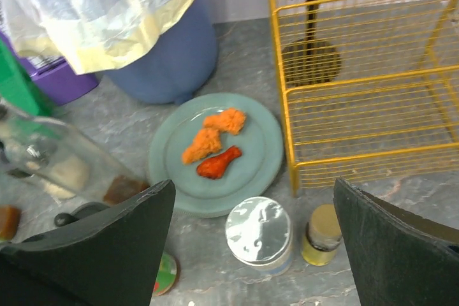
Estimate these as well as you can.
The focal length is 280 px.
would the bottle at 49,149 travel farther from the camera or closer to it on its way to the plate at 206,197?
Answer: Farther.
Should the bottle be slid right or left to be centred horizontally, assuming the camera doesn't move?
Answer: Right.
Direction check: does moving the plate at 206,197 to the bottle mean going left or right in the image?
Answer: Left.
